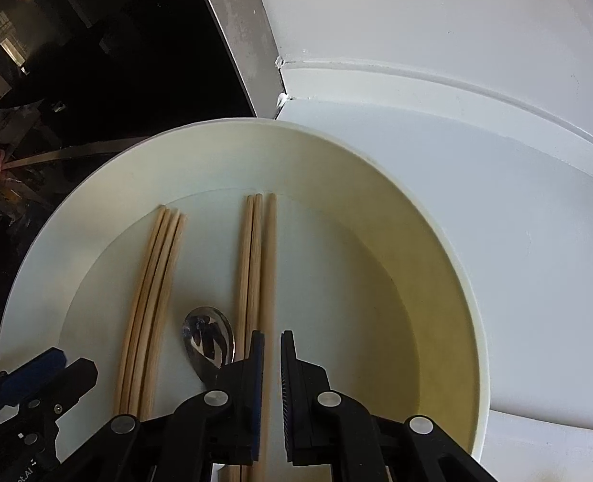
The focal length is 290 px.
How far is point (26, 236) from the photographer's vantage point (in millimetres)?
211

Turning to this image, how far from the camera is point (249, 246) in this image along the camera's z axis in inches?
6.95

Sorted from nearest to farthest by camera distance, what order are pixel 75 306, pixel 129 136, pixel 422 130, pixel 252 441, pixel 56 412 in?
pixel 252 441
pixel 56 412
pixel 75 306
pixel 422 130
pixel 129 136

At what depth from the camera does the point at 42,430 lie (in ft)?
0.216

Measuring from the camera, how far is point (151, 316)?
16.5 centimetres

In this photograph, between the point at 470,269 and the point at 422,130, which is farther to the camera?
the point at 422,130

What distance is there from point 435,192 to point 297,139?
4.75 inches

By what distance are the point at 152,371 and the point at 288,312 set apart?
92 millimetres

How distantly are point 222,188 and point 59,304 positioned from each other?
0.167 meters

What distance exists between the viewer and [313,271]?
16.6 cm

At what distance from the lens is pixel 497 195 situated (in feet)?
0.643

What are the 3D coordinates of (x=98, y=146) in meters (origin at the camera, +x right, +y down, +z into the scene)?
(-0.277, -0.145, 0.336)

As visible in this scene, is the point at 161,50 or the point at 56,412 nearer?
the point at 56,412

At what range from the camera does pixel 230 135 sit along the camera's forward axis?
166mm

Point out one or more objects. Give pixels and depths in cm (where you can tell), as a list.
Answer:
- white countertop [532, 245]
- metal strip [242, 34]: 19.3 cm

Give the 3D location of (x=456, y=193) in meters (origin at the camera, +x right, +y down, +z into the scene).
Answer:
(0.124, -0.039, 0.202)

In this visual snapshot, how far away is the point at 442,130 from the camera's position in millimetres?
237

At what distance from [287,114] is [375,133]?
0.299ft
